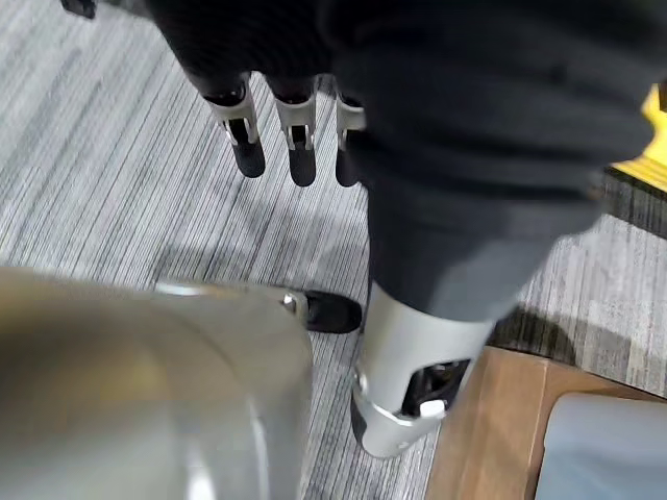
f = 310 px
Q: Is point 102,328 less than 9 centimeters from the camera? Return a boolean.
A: False
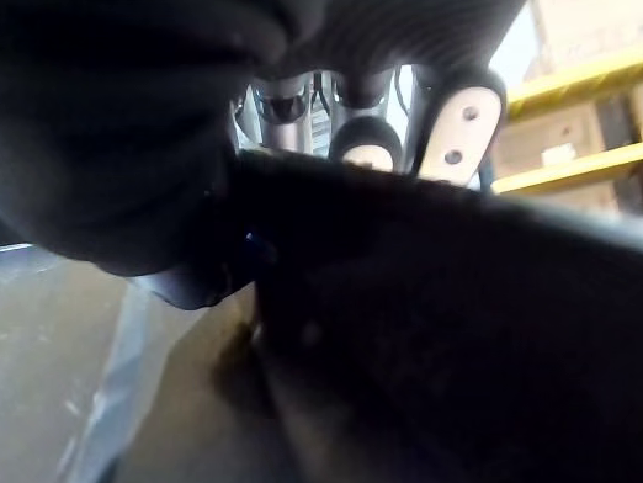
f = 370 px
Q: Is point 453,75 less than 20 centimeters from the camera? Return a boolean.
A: True
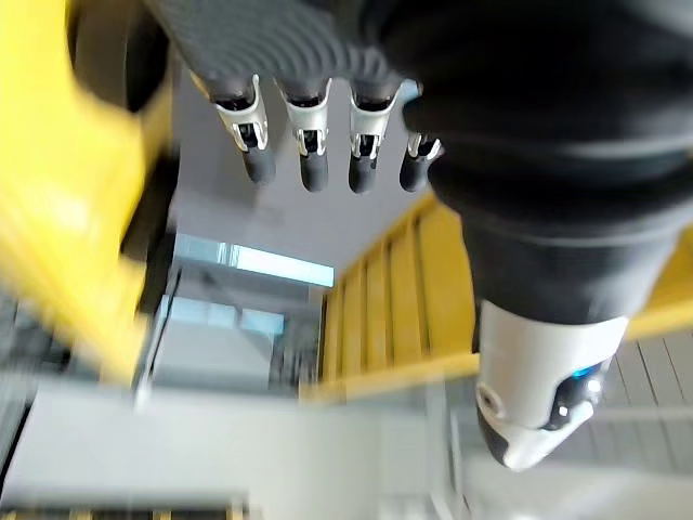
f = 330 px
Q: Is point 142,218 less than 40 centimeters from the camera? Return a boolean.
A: False
